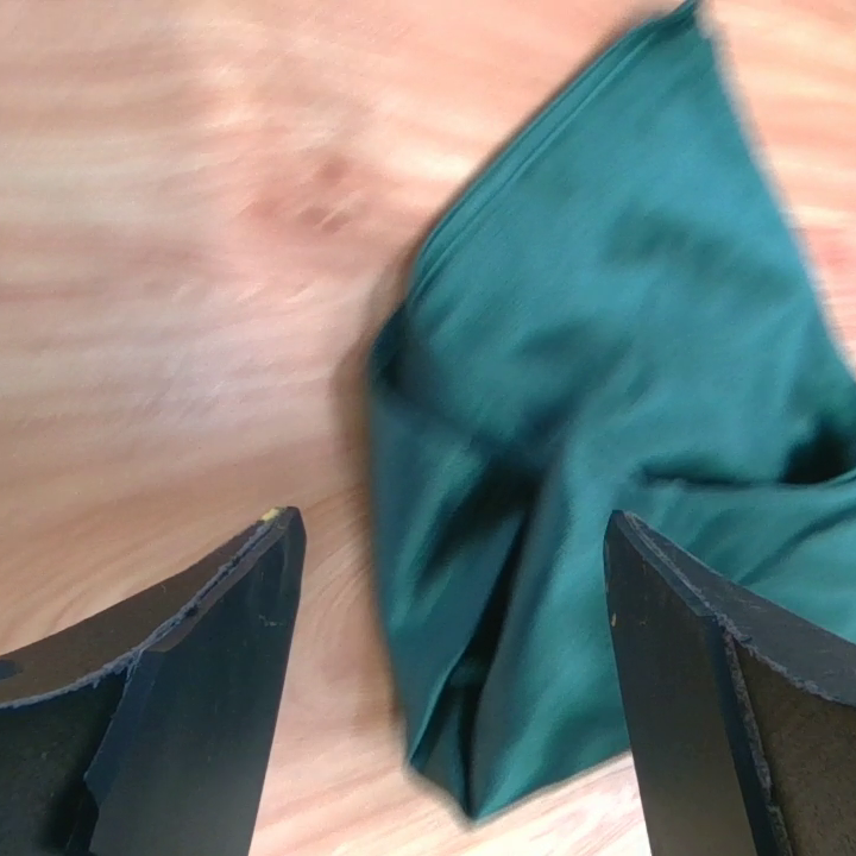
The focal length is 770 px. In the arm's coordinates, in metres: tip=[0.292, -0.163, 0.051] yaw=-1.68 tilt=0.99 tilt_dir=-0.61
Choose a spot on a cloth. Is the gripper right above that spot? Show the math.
Cloth: pixel (606, 372)
Where the gripper would land: (341, 504)
Gap right in the image: about 0.089 m
Gap up in the image: about 0.034 m
Image right, in the arm's axes = (cos(yaw), sin(yaw)) = (cos(-1.68), sin(-1.68)) = (-0.109, -0.994)
Image up, in the arm's axes = (-sin(yaw), cos(yaw)) = (0.994, -0.109)
Move = gap right * image right + gap up * image up = 0.089 * (-0.109, -0.994) + 0.034 * (0.994, -0.109) = (0.024, -0.092) m
Goal = tip + move = (0.292, -0.163) + (0.024, -0.092) = (0.316, -0.255) m
Length of the move = sqrt(0.024^2 + (-0.092)^2) = 0.095 m
Lined up (within 0.02 m)? 0.095 >= 0.02, so no
